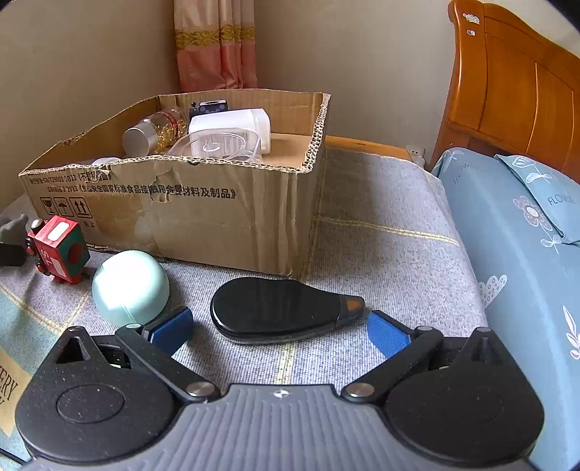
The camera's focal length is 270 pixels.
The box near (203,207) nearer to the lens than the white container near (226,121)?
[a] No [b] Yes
b
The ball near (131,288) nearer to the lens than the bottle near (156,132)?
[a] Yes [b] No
a
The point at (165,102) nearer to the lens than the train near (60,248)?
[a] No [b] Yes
a
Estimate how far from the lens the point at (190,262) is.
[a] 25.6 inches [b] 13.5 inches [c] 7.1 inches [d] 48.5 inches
c
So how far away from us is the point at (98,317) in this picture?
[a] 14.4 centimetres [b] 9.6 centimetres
a
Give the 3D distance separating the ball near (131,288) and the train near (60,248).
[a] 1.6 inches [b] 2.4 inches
b
